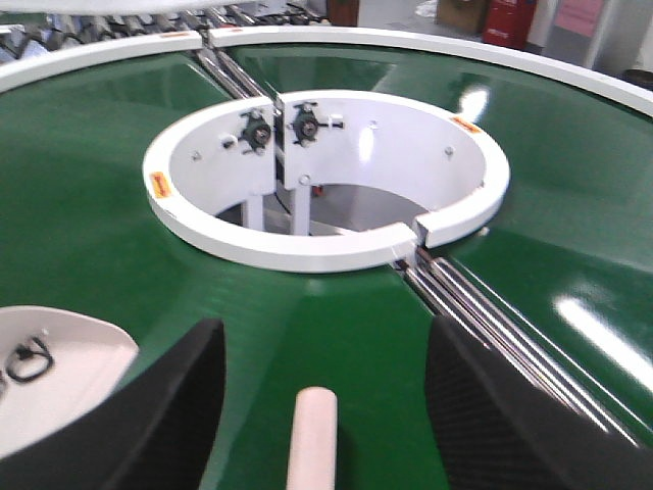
**In this picture, how far from the camera is the point at 479,93? Report lengths in inches.**
approximately 51.3 inches

**In this picture, how far from the camera is the point at 233,339? Report lengths in inches.**
approximately 23.5 inches

**In this picture, how far from the camera is the point at 518,385? Report lengths in inches.**
approximately 3.5 inches

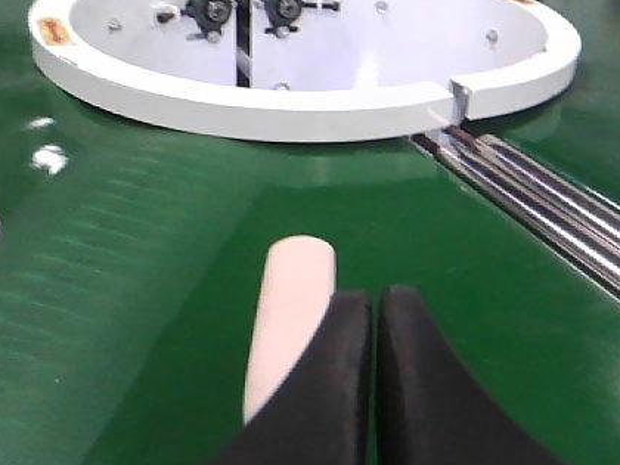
**In this picture, how far from the camera is the point at 307,318? Report lengths in inches.**
approximately 14.6 inches

**In this picture, how far from the camera is the point at 418,231? Report lengths in inches.**
approximately 21.3 inches

**In this picture, how far from the camera is the point at 133,19? Report lengths in inches.**
approximately 38.3 inches

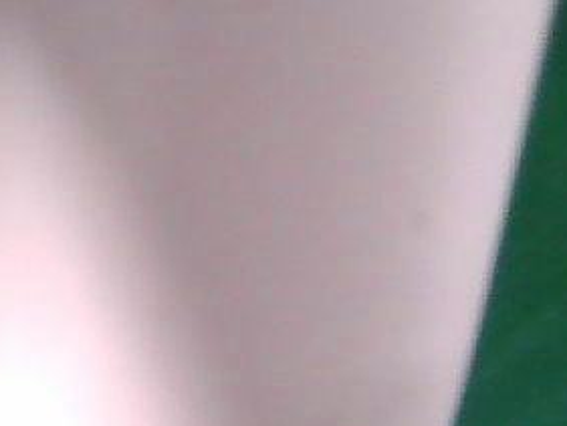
**In this picture, how far from the camera is the point at 378,285? Report lengths in inches.**
approximately 2.8 inches

**In this picture, how far from the camera is the point at 428,295? Report lengths in inches.**
approximately 3.0 inches

**In this picture, how far from the camera is the point at 537,340? Report lengths in inches.**
approximately 5.6 inches

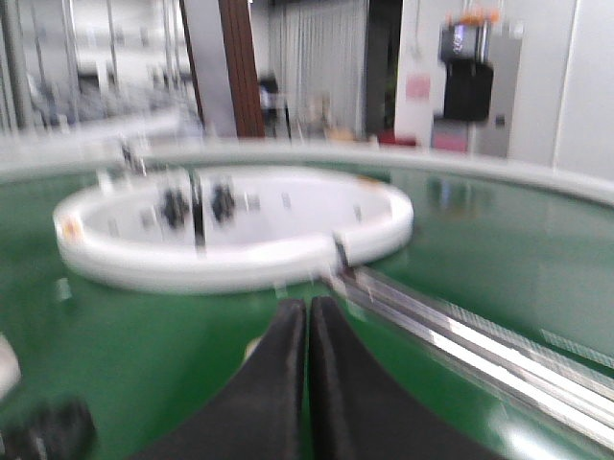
**In this picture, how far from the camera is the point at 227,105? Report lengths in inches.**
approximately 83.5 inches

**In this picture, how far from the camera is the point at 171,271? Report lengths in inches.**
approximately 24.0 inches

**In this picture, how far from the camera is the point at 154,358? Report lengths in inches.**
approximately 18.5 inches

